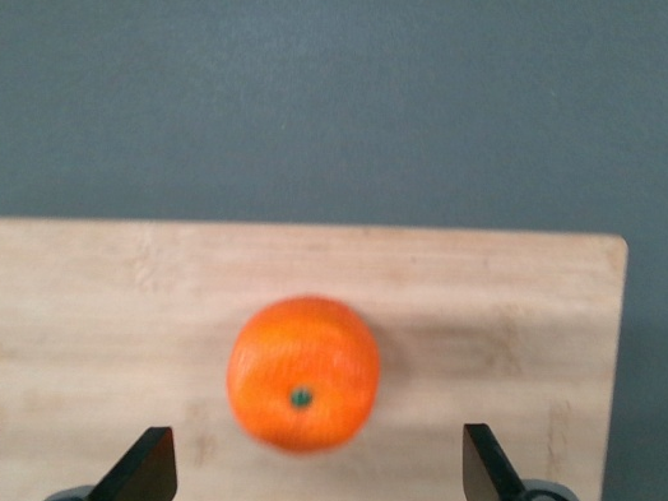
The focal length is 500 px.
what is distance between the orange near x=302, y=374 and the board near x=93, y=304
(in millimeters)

127

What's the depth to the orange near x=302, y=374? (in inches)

7.7

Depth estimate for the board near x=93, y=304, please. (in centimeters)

25.5

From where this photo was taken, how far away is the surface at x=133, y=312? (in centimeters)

25.5

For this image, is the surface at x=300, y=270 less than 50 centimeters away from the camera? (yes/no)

yes

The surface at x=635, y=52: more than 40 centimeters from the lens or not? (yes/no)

no

